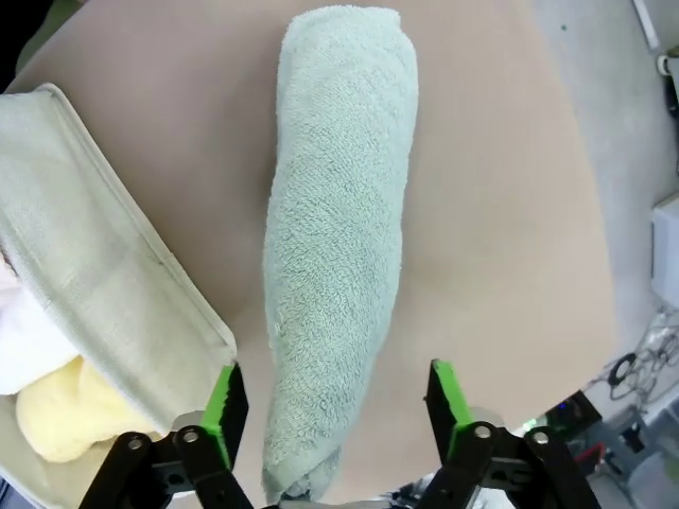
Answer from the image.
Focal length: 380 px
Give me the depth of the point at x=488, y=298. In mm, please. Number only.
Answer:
328
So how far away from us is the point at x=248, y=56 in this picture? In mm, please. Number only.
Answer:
228
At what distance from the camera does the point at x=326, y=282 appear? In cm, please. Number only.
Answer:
13.5
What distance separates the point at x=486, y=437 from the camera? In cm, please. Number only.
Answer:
9.6
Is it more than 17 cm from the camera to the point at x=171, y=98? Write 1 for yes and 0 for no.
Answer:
1
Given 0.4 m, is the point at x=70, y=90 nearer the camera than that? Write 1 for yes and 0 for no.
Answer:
1
